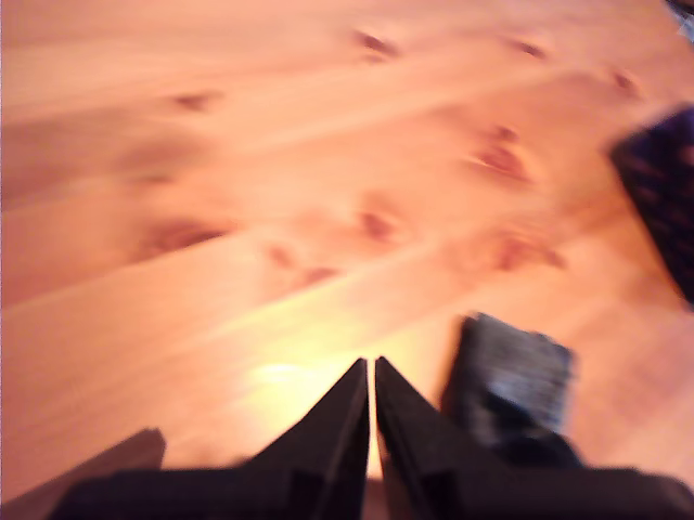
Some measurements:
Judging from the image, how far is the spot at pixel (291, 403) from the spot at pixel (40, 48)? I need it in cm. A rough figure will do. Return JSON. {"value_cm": 24}
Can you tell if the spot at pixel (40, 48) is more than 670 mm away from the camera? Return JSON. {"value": false}
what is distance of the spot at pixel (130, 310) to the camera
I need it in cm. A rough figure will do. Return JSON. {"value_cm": 25}
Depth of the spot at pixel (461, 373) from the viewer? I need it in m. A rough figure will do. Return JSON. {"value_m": 0.29}
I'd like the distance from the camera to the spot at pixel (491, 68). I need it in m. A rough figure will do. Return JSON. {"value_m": 0.41}
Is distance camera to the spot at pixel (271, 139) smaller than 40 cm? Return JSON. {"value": true}
